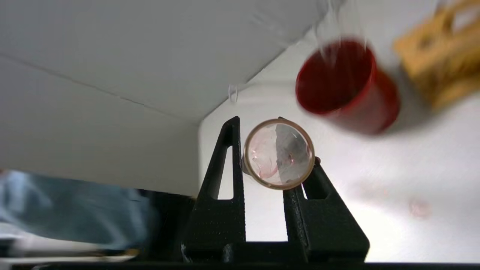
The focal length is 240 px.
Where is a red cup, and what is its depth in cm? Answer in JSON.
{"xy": [345, 90], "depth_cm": 27.0}
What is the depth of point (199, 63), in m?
0.441
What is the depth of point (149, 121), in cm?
57.1
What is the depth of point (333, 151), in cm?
30.7
